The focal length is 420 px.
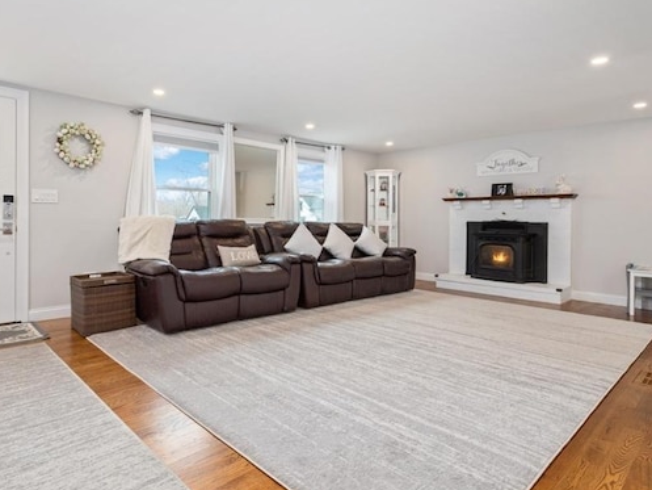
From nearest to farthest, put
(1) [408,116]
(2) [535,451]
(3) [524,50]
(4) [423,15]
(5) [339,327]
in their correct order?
1. (2) [535,451]
2. (4) [423,15]
3. (3) [524,50]
4. (5) [339,327]
5. (1) [408,116]

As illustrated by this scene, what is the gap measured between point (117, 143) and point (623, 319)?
19.1ft

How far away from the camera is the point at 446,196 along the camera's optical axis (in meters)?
7.22

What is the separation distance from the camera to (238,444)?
186cm

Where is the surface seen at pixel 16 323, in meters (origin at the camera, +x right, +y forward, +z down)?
(-3.02, 3.79, 0.77)

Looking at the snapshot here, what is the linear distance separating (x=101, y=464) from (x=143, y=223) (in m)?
3.02

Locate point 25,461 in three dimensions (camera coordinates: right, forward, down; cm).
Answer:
(-124, 161, 89)

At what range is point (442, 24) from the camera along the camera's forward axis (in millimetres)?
2814

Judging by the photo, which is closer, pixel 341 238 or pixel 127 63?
pixel 127 63

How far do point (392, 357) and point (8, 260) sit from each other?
3711 mm

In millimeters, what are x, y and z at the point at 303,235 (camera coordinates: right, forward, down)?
(-310, 5482, -123)

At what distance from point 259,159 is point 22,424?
15.8 feet

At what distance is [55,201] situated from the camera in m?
4.06

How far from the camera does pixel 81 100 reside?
421 centimetres

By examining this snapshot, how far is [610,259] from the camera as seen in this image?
5.73 m

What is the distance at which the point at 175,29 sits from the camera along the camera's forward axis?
2760mm

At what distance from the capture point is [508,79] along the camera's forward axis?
394 cm

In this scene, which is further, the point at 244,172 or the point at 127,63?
the point at 244,172

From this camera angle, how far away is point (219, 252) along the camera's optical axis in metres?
4.59

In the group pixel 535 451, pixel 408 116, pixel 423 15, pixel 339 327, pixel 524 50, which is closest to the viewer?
pixel 535 451

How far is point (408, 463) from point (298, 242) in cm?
383

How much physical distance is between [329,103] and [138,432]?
3.80m

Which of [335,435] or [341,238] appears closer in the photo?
[335,435]
